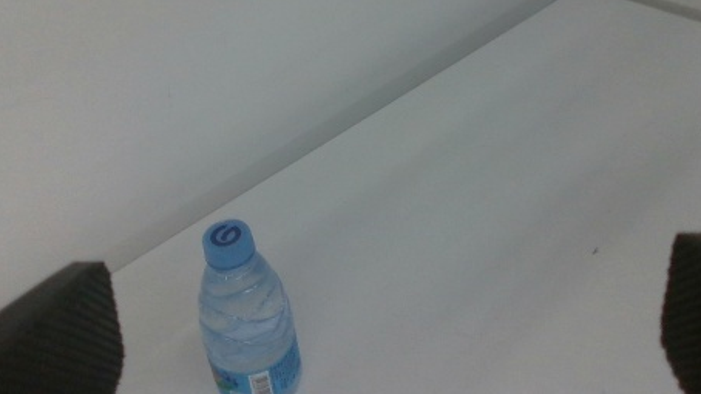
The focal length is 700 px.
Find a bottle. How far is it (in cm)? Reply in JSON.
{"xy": [246, 314], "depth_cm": 46.3}
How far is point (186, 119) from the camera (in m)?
0.675
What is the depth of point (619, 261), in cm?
60.4
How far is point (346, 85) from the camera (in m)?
0.803
